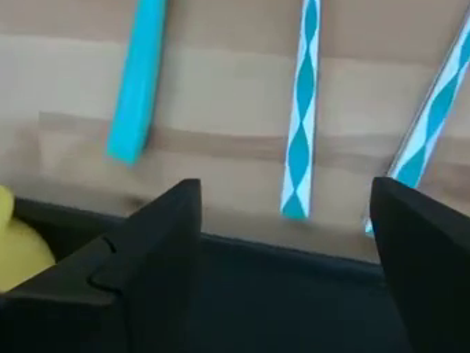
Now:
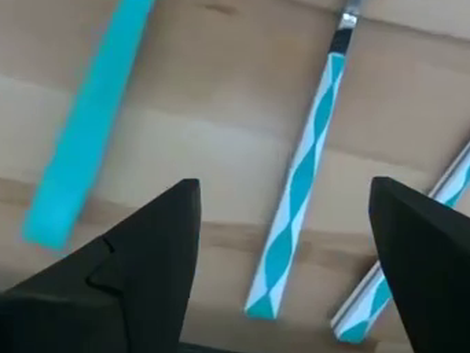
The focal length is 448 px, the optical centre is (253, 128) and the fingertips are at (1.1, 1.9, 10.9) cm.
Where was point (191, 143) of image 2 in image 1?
[219, 71]
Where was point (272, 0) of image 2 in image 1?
out of view
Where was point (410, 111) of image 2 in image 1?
[394, 10]
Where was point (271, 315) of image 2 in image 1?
[303, 214]
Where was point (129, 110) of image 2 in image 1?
[173, 49]
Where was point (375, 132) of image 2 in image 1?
[365, 35]
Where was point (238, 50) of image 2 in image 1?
out of view
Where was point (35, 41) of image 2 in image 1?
[104, 12]
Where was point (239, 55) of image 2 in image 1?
out of view
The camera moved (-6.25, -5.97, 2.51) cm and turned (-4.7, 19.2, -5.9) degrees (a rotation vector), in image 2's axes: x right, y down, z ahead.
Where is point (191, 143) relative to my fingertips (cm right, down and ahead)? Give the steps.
Match in image 1: (219, 71)
Lens distortion: small
Corrected for the turn = (219, 71) rotated by (4.7, -19.2, 5.9) degrees = (65, 14)
Disparity in y = 14 − 143 = -129 px
Pixels from centre = 14 − 128 = -114 px
Depth = (focal length × move down − pixels from centre × move ahead) / disparity = (448 × (-5.97) − (-114) × 2.51) / (-129) = (-2674.56 − (-286.14)) / (-129) = -2388.42 / (-129) = 18.5 cm
Right of the camera = (x − centre x) × depth / focal length = (191 − 253) × 18.5 / 448 = -2.6 cm
Down from the camera = (y − centre y) × depth / focal length = (143 − 128) × 18.5 / 448 = 0.6 cm
Offset = (right, down, depth) − fingertips = (-2.6, 0.6, 18.5) − (1.1, 1.9, 10.9) = (-3.7, -1.3, 7.6) cm
Between the fingers? no
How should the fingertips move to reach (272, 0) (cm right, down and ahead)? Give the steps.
Match in image 1: out of view, so can't triangulate
Depth by eye ≈ 16.8 cm
Right of the camera = (x − centre x) × depth / focal length = (272 − 253) × 16.8 / 448 = 0.7 cm
Down from the camera = (y − centre y) × depth / focal length = (0 − 128) × 16.8 / 448 = -4.8 cm
Offset = (right, down, depth) − fingertips = (0.7, -4.8, 16.8) − (1.1, 1.9, 10.9) = (-0.4, -6.7, 5.9) cm
Between the fingers? no
